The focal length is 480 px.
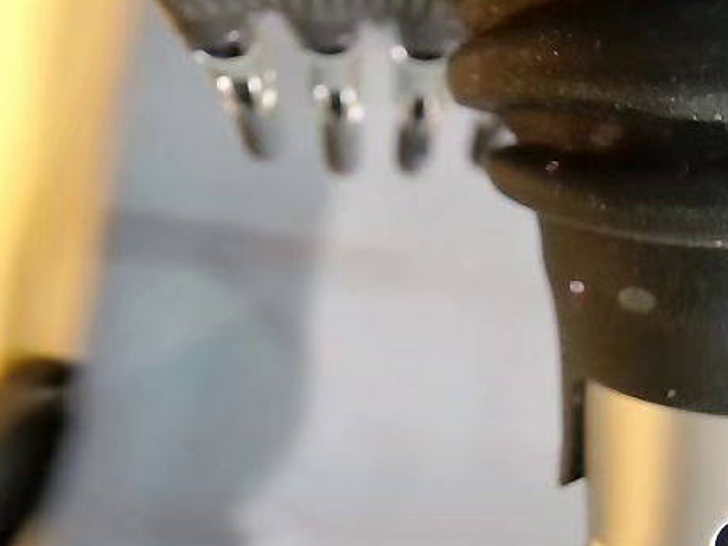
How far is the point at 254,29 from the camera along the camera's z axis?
11.7 centimetres

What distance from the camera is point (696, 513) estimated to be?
75mm

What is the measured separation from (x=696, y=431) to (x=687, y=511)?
0.015 metres

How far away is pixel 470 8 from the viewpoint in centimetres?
6.8

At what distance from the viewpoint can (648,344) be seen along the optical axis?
6.8 centimetres

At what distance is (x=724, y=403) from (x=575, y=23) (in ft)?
0.175

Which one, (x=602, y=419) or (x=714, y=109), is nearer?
(x=714, y=109)

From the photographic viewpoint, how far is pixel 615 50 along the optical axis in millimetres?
53

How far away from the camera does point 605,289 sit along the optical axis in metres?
0.070

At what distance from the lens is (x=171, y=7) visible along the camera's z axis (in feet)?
0.315

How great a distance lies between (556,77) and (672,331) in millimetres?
37

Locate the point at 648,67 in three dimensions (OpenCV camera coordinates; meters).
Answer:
(0.030, -0.022, 0.052)

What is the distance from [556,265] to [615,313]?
1.1 centimetres

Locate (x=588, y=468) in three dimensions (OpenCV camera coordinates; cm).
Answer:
(3.8, 3.3, 8.5)

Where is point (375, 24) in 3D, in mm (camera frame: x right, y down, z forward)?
(3, -58, 111)

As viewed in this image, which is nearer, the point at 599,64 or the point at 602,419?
the point at 599,64

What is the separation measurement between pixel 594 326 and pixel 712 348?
0.047 feet

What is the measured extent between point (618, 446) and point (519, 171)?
0.150 feet

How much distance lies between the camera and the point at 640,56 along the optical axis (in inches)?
2.04

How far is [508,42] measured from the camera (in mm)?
62

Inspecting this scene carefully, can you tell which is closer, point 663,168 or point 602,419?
point 663,168
